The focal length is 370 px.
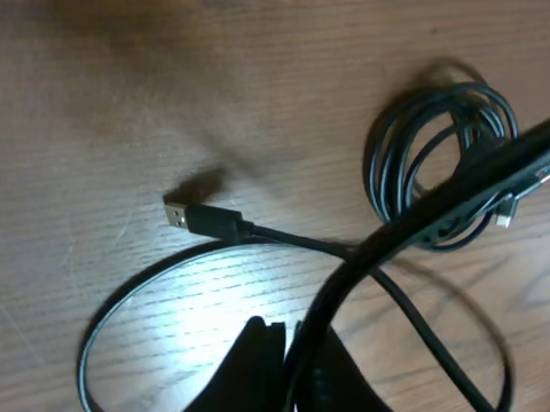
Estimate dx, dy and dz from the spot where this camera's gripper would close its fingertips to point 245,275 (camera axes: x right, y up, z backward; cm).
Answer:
(-1.9, -0.5, -11.5)

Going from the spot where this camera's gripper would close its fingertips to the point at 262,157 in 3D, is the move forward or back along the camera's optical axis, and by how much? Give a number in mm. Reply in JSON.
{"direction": "forward", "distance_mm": 100}

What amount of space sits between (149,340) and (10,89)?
0.136 m

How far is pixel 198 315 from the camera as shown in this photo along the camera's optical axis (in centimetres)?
20.8

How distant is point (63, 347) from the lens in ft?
0.623

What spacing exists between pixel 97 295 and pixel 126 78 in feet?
0.348

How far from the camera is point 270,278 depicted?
0.710 feet

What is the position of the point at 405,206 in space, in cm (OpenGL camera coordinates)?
(7.8, 0.0, -22.0)

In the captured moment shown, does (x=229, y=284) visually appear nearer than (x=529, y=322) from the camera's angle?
Yes

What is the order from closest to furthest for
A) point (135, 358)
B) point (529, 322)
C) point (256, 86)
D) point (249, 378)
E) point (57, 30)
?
point (249, 378), point (57, 30), point (256, 86), point (135, 358), point (529, 322)

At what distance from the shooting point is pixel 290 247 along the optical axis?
21.5 centimetres

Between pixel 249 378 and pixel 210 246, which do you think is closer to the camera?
pixel 249 378

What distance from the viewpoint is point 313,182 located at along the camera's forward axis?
0.682 feet

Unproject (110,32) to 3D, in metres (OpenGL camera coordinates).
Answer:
(-0.069, 0.073, -0.159)

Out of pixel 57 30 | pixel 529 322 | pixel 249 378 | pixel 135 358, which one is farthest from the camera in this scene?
pixel 529 322

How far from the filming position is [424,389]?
28.8 centimetres

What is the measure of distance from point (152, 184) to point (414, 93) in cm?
15.3

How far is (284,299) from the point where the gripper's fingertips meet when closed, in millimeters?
130

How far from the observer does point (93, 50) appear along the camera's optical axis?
0.521ft

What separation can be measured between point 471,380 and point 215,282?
244 mm

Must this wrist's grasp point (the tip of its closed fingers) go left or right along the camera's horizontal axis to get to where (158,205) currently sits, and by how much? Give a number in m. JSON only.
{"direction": "left", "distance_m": 0.060}

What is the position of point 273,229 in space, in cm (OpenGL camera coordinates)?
(-0.1, -1.3, -20.8)

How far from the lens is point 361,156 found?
21.3 cm

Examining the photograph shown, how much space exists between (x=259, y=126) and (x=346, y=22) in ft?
0.229

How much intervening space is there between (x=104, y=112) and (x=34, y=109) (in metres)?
0.027

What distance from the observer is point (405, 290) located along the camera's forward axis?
0.252m

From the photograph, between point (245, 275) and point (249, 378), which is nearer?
point (249, 378)
